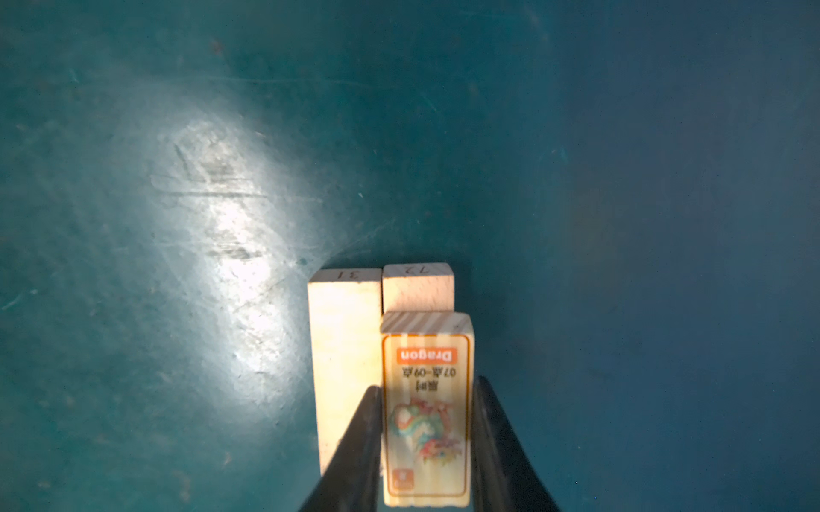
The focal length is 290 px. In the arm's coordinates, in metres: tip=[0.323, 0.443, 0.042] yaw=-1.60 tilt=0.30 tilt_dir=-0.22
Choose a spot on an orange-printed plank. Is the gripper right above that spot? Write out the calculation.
Orange-printed plank: at (426, 398)
Where the gripper would land: (409, 398)
Gap right in the picture ≈ 0.006 m
Gap up in the picture ≈ 0.002 m
Picture right, in the arm's axes = (cos(yaw), sin(yaw)) = (cos(-1.60), sin(-1.60)) = (-0.029, -1.000)
Picture up, in the arm's axes = (-sin(yaw), cos(yaw)) = (1.000, -0.029)
Move = gap right · picture right + gap up · picture up = 0.006 · (-0.029, -1.000) + 0.002 · (1.000, -0.029) = (0.002, -0.006) m
Target = tip + move = (0.323, 0.443) + (0.002, -0.006) = (0.325, 0.437) m
Distance to move = √(0.002² + (-0.006)²) = 0.006 m
Lined up (within 0.02 m)? 0.006 < 0.02, so yes
